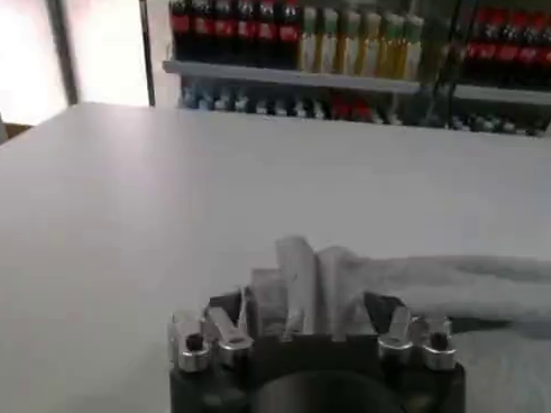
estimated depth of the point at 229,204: 1.1 ft
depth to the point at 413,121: 4.4 ft
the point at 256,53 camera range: 4.2 ft
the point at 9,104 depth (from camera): 6.7 ft
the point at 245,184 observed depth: 1.3 ft
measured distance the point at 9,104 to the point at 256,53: 5.2 ft
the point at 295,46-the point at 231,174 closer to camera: The point at 231,174
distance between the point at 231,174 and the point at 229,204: 0.2 ft
